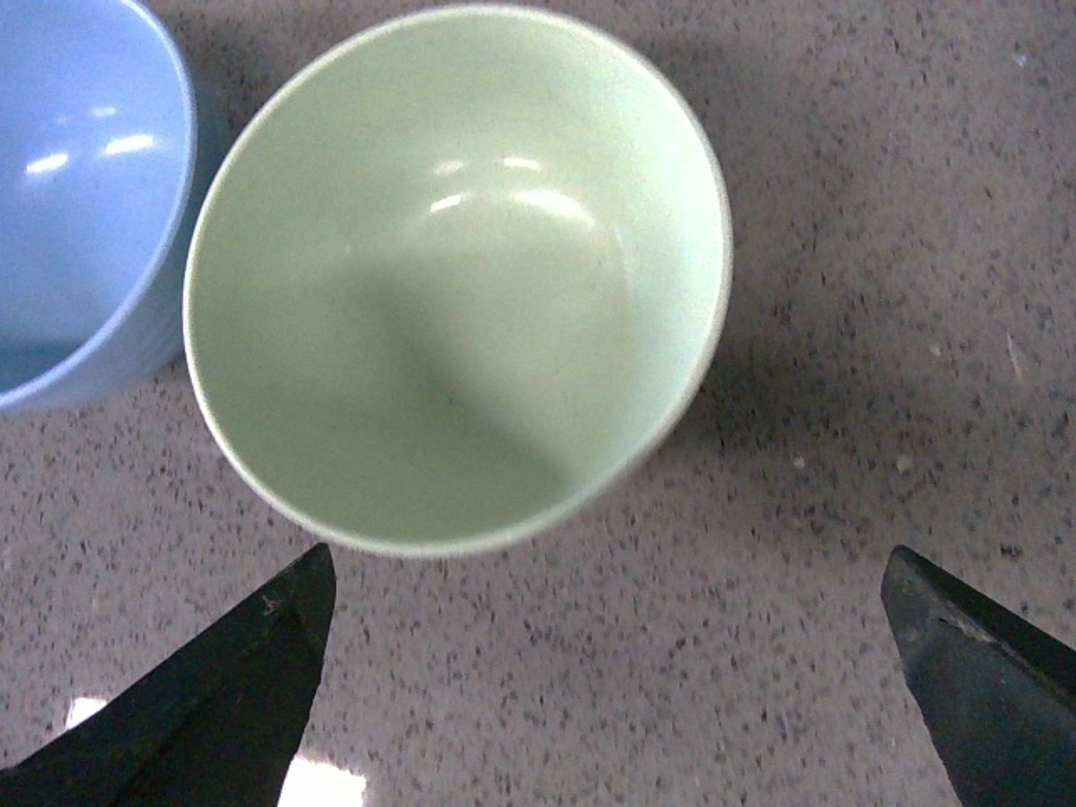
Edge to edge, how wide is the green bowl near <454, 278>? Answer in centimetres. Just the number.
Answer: 13.1
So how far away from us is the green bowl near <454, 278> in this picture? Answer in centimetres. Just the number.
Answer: 21.3
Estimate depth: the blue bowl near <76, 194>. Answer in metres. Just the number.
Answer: 0.244
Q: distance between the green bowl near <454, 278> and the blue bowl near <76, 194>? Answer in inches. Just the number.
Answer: 6.0
